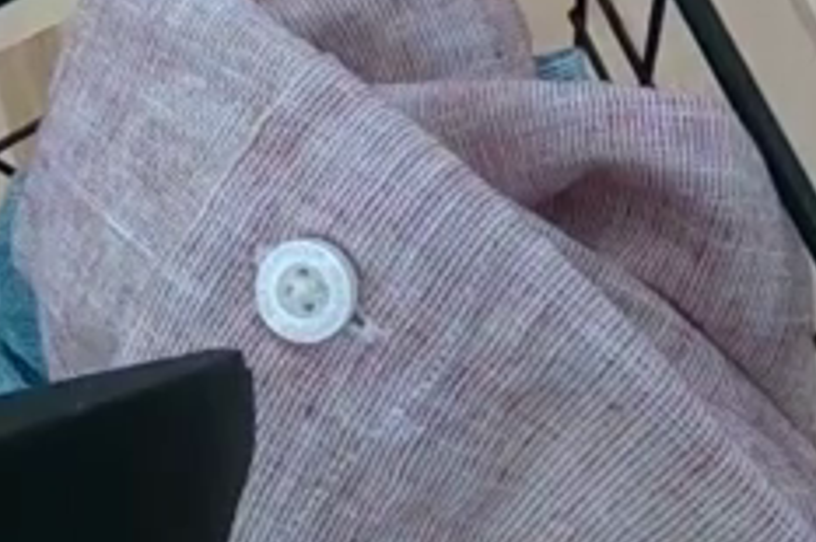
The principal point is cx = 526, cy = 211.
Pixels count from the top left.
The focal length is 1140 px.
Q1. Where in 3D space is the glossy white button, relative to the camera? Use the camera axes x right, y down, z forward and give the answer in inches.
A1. (-1.1, 0.4, 5.6)

